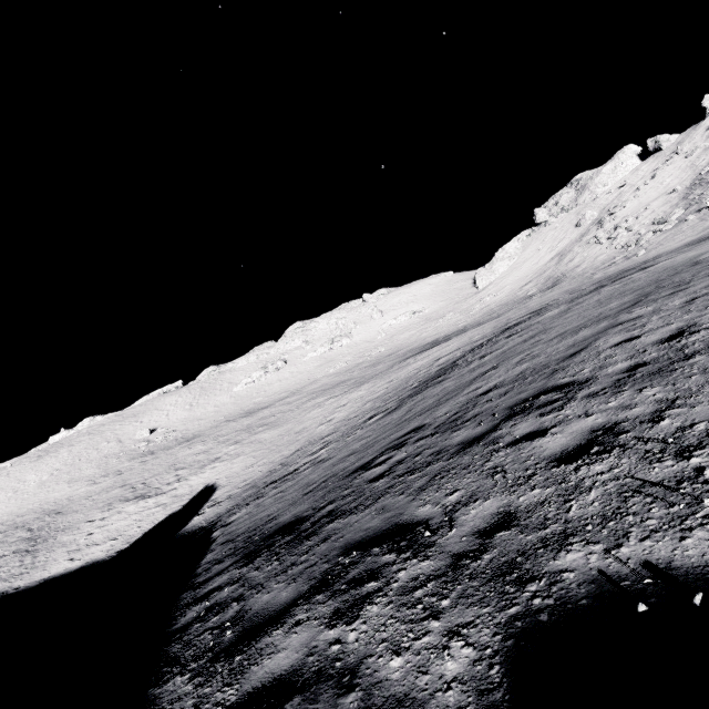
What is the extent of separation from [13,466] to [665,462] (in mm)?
90510

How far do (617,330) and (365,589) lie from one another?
8.33 metres

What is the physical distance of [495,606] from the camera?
2.42 meters

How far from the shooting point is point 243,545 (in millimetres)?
8680

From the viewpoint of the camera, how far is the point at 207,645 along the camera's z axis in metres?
4.04

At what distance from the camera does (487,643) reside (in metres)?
2.18

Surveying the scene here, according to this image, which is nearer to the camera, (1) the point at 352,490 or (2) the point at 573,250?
(1) the point at 352,490

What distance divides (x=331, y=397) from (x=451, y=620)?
38.8 m

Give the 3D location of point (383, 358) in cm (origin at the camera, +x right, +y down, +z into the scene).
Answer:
(476, 63, 5750)

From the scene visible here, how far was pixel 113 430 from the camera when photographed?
66.4 m

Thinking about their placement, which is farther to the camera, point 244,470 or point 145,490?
point 145,490

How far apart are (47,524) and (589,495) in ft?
163

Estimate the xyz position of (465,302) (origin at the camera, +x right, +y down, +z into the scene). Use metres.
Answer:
(21.26, -9.84, 67.69)

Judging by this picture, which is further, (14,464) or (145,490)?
(14,464)

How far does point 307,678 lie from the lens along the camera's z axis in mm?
2641

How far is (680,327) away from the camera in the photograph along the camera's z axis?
656 cm

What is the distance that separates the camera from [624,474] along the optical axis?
3.17 metres

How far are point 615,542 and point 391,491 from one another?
3721mm

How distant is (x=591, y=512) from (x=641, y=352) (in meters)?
4.72

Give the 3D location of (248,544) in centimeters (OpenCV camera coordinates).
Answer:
(-250, 448, 837)

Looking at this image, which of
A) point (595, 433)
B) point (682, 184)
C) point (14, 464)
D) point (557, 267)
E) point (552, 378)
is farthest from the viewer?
point (14, 464)

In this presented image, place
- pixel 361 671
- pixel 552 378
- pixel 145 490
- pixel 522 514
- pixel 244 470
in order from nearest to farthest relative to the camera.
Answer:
pixel 361 671
pixel 522 514
pixel 552 378
pixel 244 470
pixel 145 490

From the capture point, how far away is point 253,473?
27703 mm
